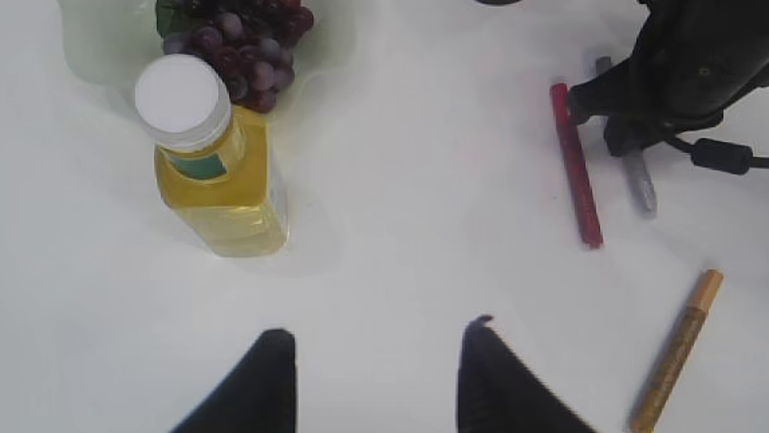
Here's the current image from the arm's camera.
Query: From the fingertips, how far forward (along the gripper axis) is the yellow bottle at (211, 164)? No need to be exact.
Result: 205 millimetres
Query: The yellow bottle at (211, 164) is to the right of the end effector, true?
Result: nope
Query: What is the separation between the fingertips and the gold glue pen at (675, 351)? No need to be exact.
Result: 393 millimetres
